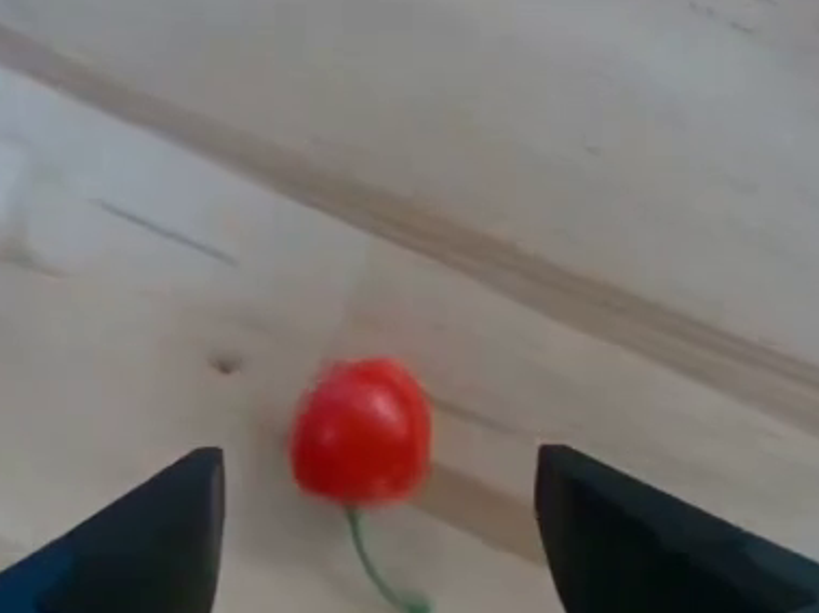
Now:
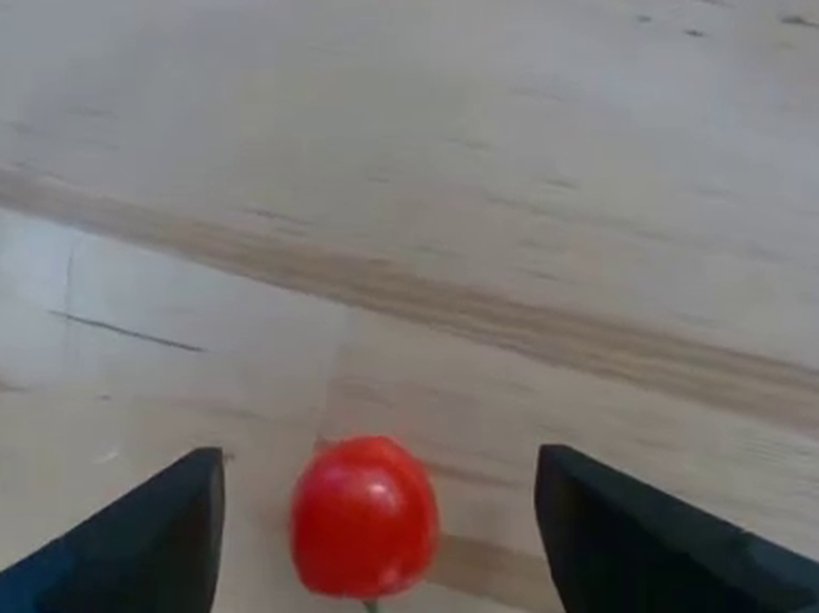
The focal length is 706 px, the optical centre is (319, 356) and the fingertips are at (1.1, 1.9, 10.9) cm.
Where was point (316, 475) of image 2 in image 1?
[323, 389]
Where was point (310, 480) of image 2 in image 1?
[316, 393]
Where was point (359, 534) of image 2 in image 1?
[357, 446]
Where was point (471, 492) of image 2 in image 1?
[459, 425]
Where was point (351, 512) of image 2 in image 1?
[352, 425]
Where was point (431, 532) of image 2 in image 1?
[422, 454]
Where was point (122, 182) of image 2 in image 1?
[174, 83]
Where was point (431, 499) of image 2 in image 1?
[426, 424]
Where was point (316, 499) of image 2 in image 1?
[322, 412]
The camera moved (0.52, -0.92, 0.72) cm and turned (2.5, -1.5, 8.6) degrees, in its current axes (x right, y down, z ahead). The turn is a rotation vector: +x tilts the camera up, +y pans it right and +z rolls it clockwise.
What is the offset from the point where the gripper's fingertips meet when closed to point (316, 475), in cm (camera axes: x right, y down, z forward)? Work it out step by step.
Same point in image 1: (323, 389)
Lens distortion: small
Without the rotation = (323, 389) rotated by (-2.5, 1.5, -8.6) degrees = (349, 418)
Parallax in y = 418 - 475 = -57 px
Pixels from centre = 418 - 356 = 62 px
Depth = (focal length * move down - pixels from centre * move ahead) / parallax = (706 * (-0.92) - 62 * 0.72) / (-57) = (-649.52 - 44.64) / (-57) = -694.16 / (-57) = 12.2 cm
Right of the camera = (x - centre x) * depth / focal length = (316 - 319) * 12.2 / 706 = -0.1 cm
Down from the camera = (y - centre y) * depth / focal length = (475 - 356) * 12.2 / 706 = 2.1 cm
From the fingertips = (right, down, depth) - fingertips = (-0.1, 2.1, 12.2) - (1.1, 1.9, 10.9) = (-1.2, 0.2, 1.3) cm
Between the fingers? maybe
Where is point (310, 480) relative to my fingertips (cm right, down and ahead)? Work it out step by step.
Same point in image 1: (316, 393)
Lens distortion: small
Without the rotation = (316, 393) rotated by (-2.5, 1.5, -8.6) degrees = (342, 423)
Parallax in y = 423 - 480 = -57 px
Pixels from centre = 423 - 356 = 67 px
Depth = (focal length * move down - pixels from centre * move ahead) / parallax = (706 * (-0.92) - 67 * 0.72) / (-57) = (-649.52 - 48.24) / (-57) = -697.76 / (-57) = 12.2 cm
Right of the camera = (x - centre x) * depth / focal length = (310 - 319) * 12.2 / 706 = -0.2 cm
Down from the camera = (y - centre y) * depth / focal length = (480 - 356) * 12.2 / 706 = 2.1 cm
From the fingertips = (right, down, depth) - fingertips = (-0.2, 2.1, 12.2) - (1.1, 1.9, 10.9) = (-1.3, 0.2, 1.3) cm
Between the fingers? maybe
